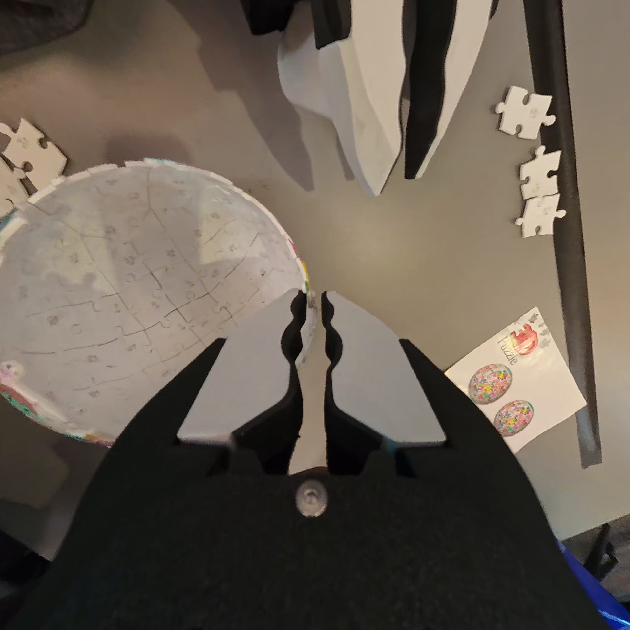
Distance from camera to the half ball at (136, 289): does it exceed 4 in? Yes
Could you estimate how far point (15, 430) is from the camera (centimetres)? About 22.5 cm
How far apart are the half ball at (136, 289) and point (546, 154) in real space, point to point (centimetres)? About 29.4 cm
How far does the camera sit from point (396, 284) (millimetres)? About 215 mm
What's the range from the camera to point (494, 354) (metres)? About 0.248 m
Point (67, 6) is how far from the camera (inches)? About 5.5 in
